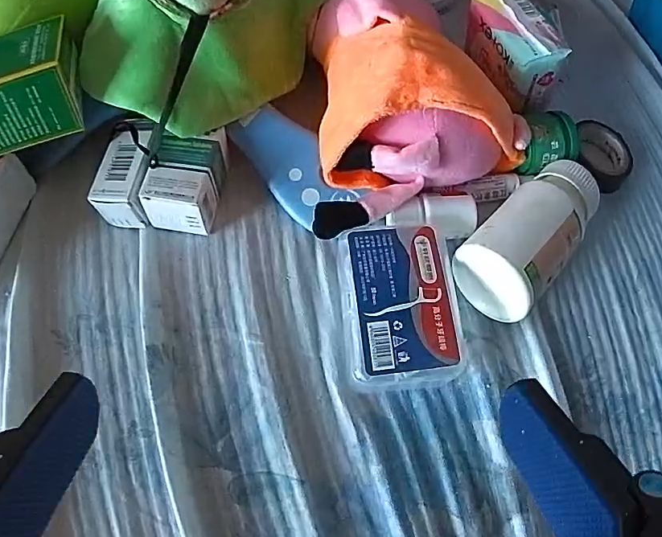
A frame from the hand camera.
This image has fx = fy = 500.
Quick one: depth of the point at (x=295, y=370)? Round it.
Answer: 26 cm
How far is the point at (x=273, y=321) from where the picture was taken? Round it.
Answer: 27 cm
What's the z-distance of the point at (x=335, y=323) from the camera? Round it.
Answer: 27 cm
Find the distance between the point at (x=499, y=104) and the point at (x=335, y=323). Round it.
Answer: 15 cm
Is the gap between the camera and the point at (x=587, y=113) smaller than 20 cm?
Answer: no
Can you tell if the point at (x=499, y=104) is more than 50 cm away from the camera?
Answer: no
